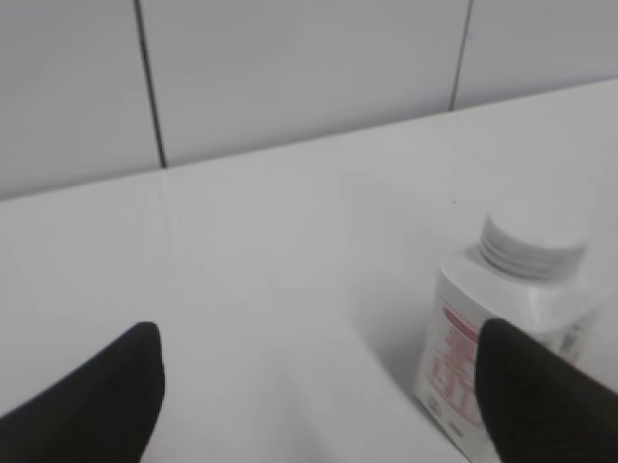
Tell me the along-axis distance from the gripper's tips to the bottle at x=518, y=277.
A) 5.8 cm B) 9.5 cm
B) 9.5 cm
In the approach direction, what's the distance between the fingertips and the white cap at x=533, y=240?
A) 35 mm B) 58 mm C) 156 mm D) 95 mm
D) 95 mm
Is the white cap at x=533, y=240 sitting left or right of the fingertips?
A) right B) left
A) right
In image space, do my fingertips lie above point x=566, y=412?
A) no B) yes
B) yes
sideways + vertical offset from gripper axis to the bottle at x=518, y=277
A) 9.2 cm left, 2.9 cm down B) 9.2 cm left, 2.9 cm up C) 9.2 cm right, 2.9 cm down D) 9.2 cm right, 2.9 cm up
C) 9.2 cm right, 2.9 cm down
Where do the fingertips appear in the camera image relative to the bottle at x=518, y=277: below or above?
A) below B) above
A) below
